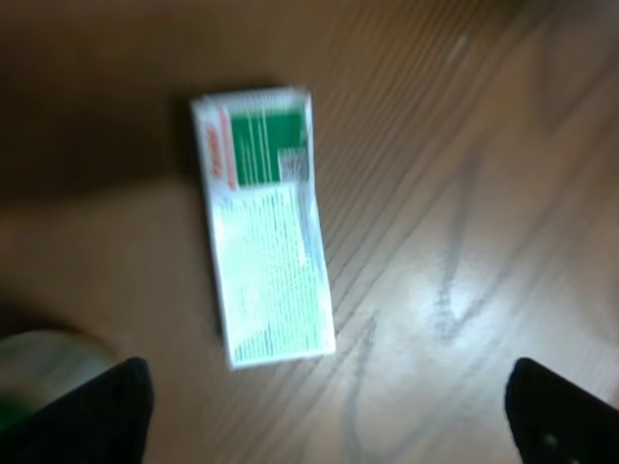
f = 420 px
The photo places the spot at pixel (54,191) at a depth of 19.3 cm.
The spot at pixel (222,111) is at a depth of 18.1 cm.
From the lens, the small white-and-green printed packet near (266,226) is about 18.9 cm away.
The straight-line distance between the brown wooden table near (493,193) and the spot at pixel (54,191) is 22.7 cm.
